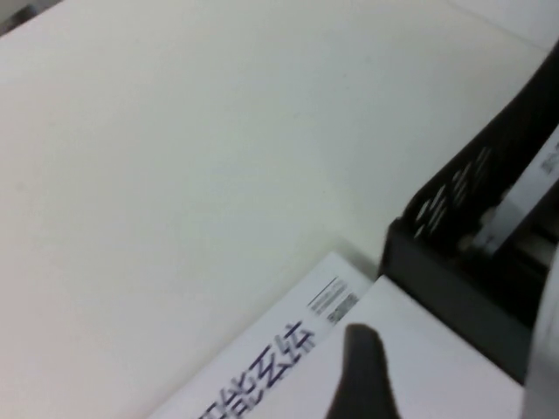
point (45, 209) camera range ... 36.5 centimetres
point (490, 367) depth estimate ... 25.7 centimetres
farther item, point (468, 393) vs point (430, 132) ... Point (430, 132)
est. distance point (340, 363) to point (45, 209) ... 22.9 centimetres
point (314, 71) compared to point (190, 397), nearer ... Point (190, 397)
